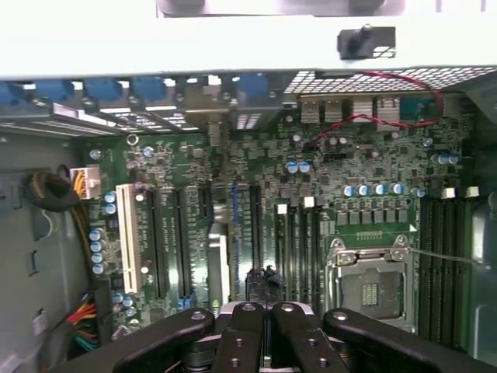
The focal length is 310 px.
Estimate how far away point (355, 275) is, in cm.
25.8
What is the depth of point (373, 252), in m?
0.26
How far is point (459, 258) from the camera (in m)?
0.24
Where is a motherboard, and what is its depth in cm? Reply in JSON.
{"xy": [327, 211], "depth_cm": 25.4}
